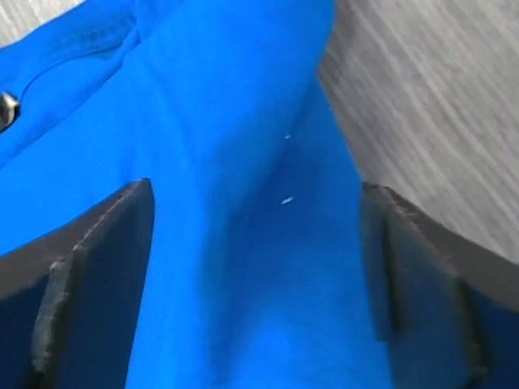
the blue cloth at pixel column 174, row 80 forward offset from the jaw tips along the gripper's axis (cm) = 3.8
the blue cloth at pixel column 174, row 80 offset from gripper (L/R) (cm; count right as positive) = -2.5
